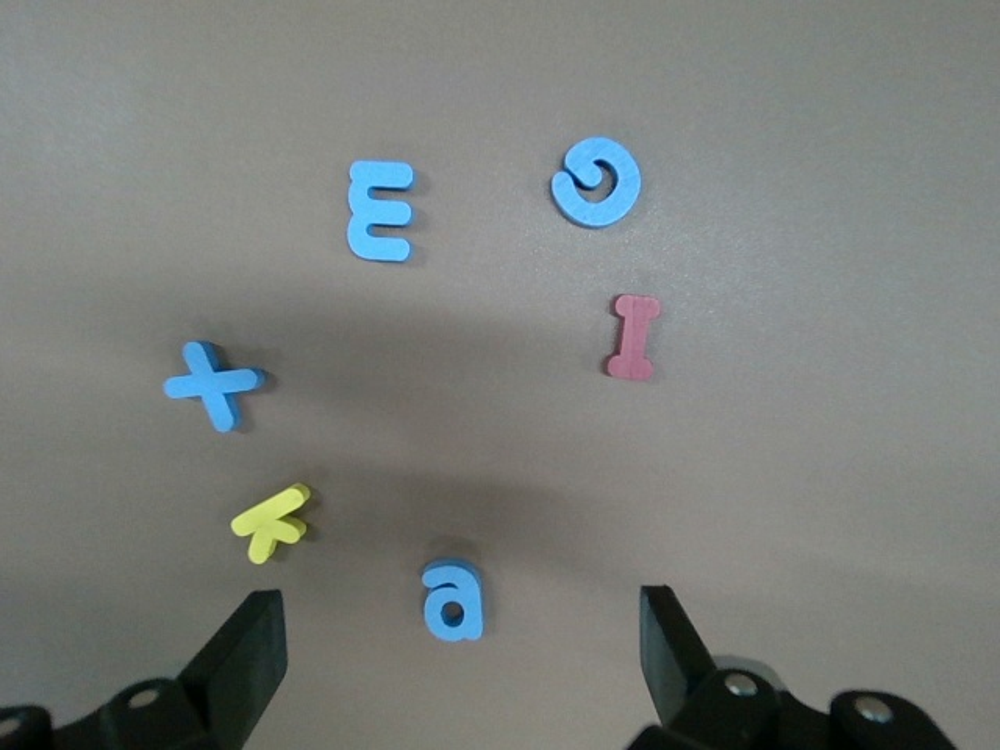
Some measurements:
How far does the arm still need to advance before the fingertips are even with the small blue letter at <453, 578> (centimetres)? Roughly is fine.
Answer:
About 8 centimetres
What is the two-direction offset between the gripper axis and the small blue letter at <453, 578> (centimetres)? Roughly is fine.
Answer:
Left: 1 centimetre / down: 3 centimetres
